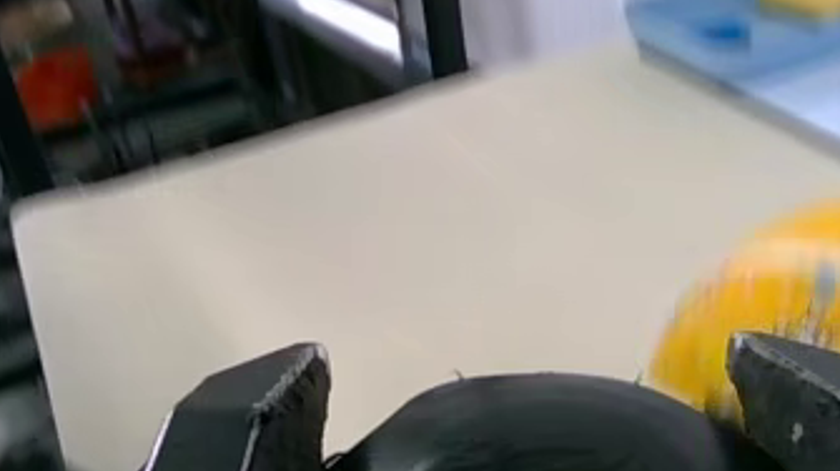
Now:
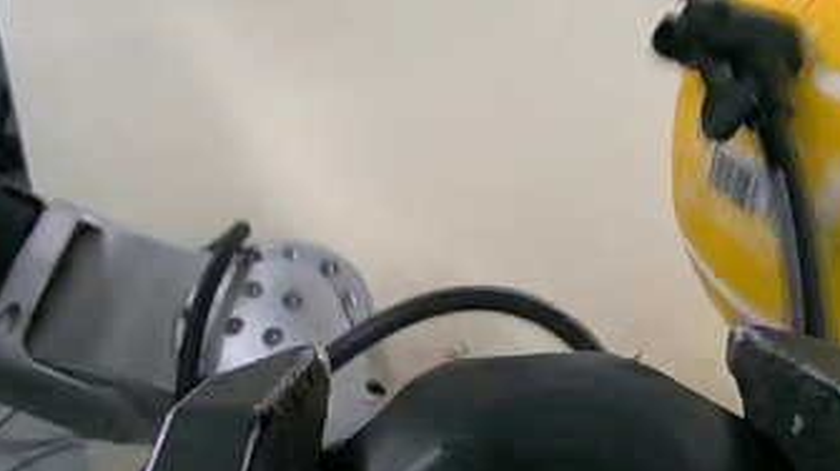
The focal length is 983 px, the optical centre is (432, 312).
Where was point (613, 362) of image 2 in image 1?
on the gripper
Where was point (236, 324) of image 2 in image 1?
out of view
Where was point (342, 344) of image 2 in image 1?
out of view
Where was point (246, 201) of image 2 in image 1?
hidden
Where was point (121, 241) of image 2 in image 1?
out of view
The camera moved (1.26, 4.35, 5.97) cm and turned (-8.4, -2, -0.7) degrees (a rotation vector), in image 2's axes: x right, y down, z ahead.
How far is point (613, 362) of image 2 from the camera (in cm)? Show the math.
Match in image 1: it moves with the camera, so can't triangulate
Depth ≈ 9.2 cm
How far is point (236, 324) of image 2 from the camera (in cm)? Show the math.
Match in image 1: out of view, so can't triangulate
Depth ≈ 26.6 cm
